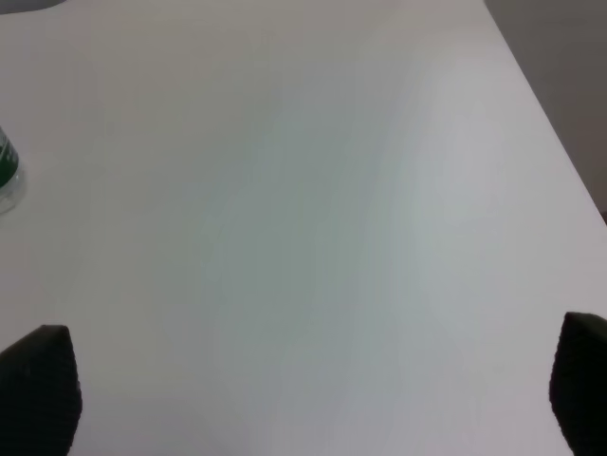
depth of pixel x=335, y=212 (centimetres):
40.7
range pixel x=104, y=59 to pixel x=526, y=240 (centimetres):
38.7
larger camera distance pixel x=526, y=240 or pixel x=422, y=24:
pixel x=422, y=24
depth of pixel x=309, y=164 (centimetres):
43.6
nearer the camera, pixel x=550, y=250 or pixel x=104, y=59:
pixel x=550, y=250
pixel x=359, y=18 distance to camera (centimetres):
55.5
pixel x=309, y=164 ↔ pixel x=335, y=212 distance (centimetres):
5.0
